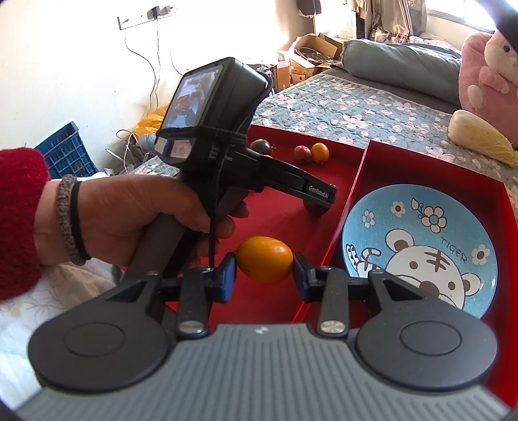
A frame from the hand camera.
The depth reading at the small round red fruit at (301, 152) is 0.379 metres.
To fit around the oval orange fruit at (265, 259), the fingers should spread 0.032 metres.
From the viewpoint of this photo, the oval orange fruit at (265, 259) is 0.123 metres away.
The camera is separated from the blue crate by 0.704 metres.
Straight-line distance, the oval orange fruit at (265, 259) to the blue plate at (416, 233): 0.236 metres.
